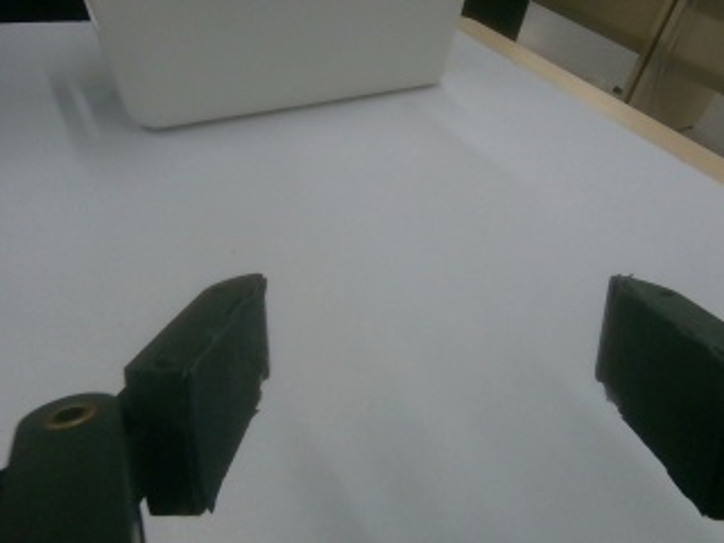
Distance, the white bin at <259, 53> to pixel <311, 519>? 29.2 centimetres.
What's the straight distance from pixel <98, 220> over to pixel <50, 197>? 3.6 centimetres.
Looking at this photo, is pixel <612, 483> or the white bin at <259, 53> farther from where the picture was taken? The white bin at <259, 53>.
